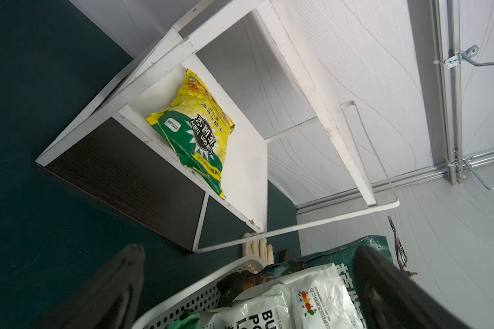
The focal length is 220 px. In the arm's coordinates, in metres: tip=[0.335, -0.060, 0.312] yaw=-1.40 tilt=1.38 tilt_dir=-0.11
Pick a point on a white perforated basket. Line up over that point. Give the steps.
White perforated basket: at (207, 293)
Going straight down, the gripper lands at: (0, 318)
Error right in the image ≈ 0.280 m
Error up in the image ≈ 0.058 m
Image right, in the arm's axes = (cos(yaw), sin(yaw)) = (cos(-1.40), sin(-1.40)) = (0.170, -0.985)
Image up, in the arm's axes = (-sin(yaw), cos(yaw)) = (0.985, 0.170)
Move = error right × image right + error up × image up = 0.280 × (0.170, -0.985) + 0.058 × (0.985, 0.170) = (0.105, -0.266) m
Goal = tip + move = (0.335, -0.060) + (0.105, -0.266) = (0.440, -0.326) m
Length of the move = √(0.105² + (-0.266)²) = 0.286 m
Lined up before moving (within 0.02 m)? 0.286 ≥ 0.02, so no
